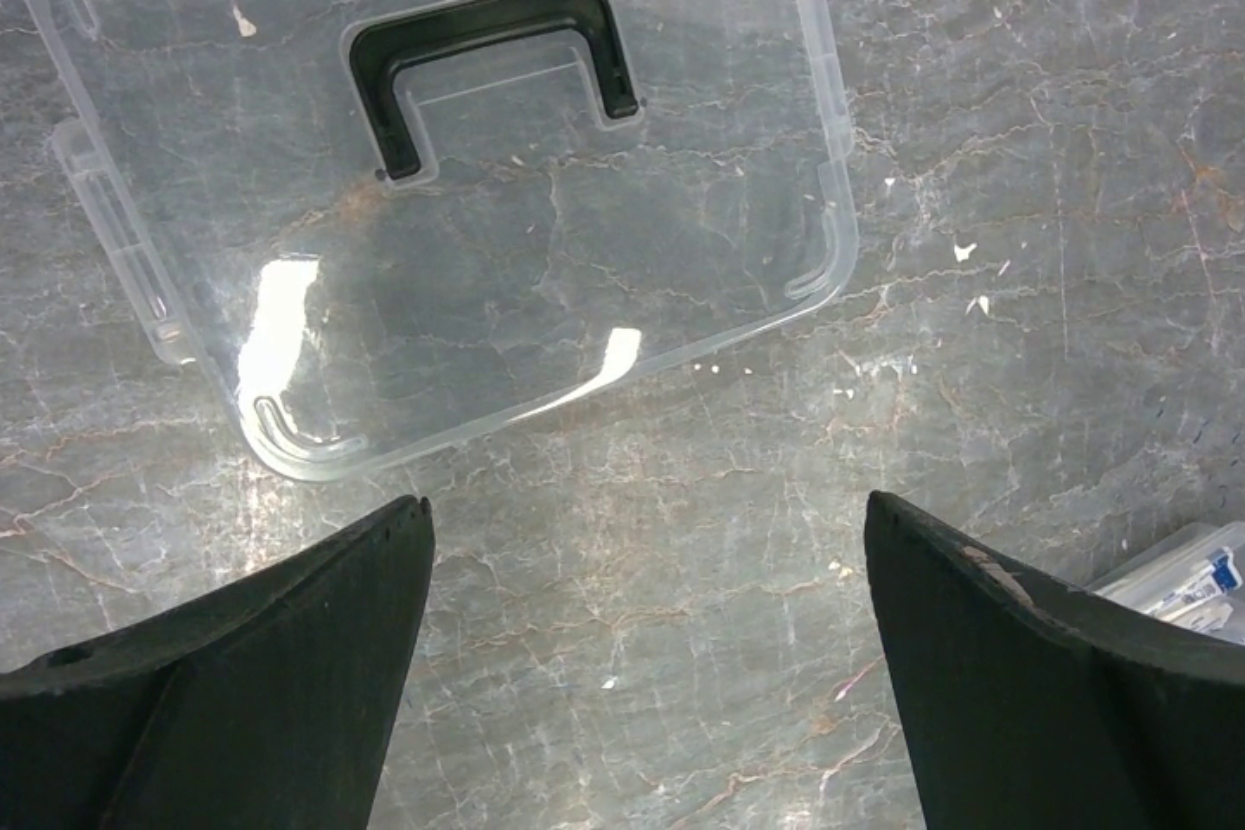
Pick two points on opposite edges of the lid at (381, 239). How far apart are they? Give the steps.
True span ~ 25.2 cm
Endpoints: (101, 239), (856, 239)
Span in pixels = 856 - 101 = 755 px
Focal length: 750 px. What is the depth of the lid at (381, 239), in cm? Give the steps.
Depth = focal length * true span / span in pixels = 750 * 25.2 / 755 = 25.0 cm
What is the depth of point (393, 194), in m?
0.24
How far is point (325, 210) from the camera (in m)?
0.23
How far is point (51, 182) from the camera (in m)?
0.21
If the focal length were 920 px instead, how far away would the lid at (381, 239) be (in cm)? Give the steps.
Depth = focal length * true span / span in pixels = 920 * 25.2 / 755 = 30.7 cm
